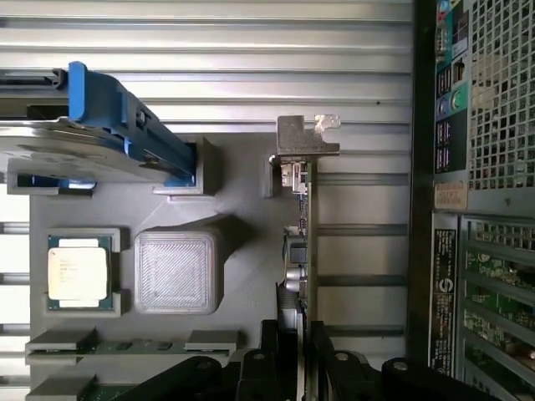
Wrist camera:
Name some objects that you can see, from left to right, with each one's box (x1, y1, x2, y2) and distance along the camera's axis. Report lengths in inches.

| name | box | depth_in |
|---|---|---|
| CPU processor | [44, 228, 123, 317] | 8.9 |
| clear plastic box | [135, 229, 222, 314] | 4.1 |

